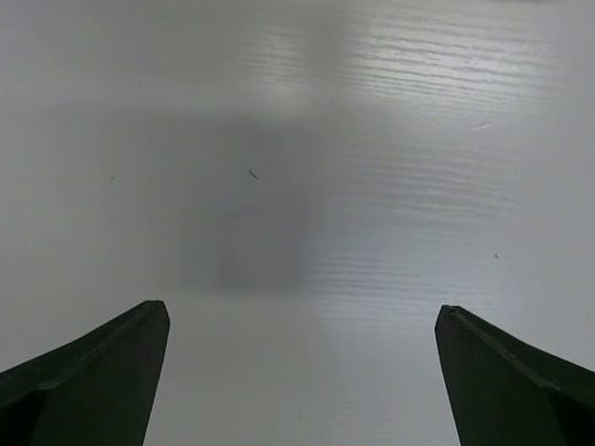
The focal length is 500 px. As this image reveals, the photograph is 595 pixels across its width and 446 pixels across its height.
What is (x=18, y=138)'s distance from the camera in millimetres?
260

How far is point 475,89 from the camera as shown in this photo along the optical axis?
0.792 feet

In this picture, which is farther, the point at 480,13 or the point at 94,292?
the point at 94,292

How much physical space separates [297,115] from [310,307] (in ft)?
0.347

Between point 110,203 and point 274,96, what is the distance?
10.4 centimetres

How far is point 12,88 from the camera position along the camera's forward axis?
0.253 metres

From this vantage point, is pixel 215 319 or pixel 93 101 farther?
pixel 215 319

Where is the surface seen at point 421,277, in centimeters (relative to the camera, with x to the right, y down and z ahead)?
(6.8, 3.0, 27.2)

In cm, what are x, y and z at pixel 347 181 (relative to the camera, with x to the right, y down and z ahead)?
(2.6, -2.1, 25.8)

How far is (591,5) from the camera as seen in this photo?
228 mm

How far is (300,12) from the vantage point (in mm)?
235

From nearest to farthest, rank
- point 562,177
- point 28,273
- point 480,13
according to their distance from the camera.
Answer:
point 480,13
point 562,177
point 28,273

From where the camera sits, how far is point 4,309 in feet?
0.958

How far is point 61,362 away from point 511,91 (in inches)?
8.91

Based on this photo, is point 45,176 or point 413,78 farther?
point 45,176

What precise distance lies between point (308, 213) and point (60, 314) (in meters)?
0.157

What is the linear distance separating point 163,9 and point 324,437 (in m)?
0.257

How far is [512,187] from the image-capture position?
25.5cm

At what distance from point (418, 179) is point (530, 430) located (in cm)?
18.1

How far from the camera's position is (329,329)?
285 millimetres

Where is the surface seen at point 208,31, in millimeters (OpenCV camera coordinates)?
(-42, -90, 240)

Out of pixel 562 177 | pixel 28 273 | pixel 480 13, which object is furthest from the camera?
pixel 28 273

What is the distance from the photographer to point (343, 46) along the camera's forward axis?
0.784 feet
